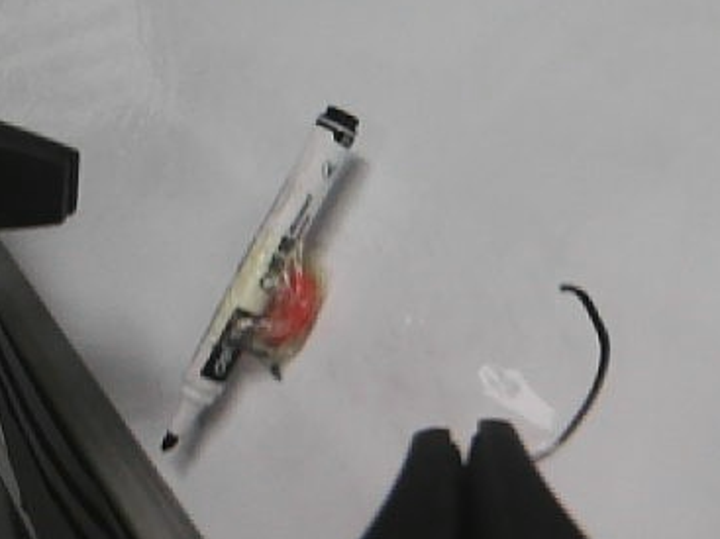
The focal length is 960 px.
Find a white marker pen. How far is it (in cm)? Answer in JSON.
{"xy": [250, 294], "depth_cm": 33.7}
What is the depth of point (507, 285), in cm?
31.2
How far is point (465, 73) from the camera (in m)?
0.355
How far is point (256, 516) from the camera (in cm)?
33.0
